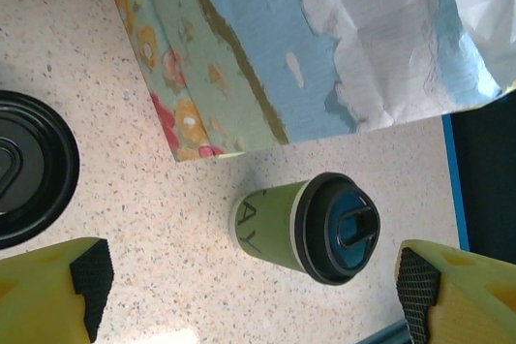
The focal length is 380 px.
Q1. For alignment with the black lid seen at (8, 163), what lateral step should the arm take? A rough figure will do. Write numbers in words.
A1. left by fifteen centimetres

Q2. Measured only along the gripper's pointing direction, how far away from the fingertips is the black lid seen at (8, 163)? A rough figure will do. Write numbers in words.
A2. twelve centimetres

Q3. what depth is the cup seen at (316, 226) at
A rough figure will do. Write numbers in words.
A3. twenty-eight centimetres

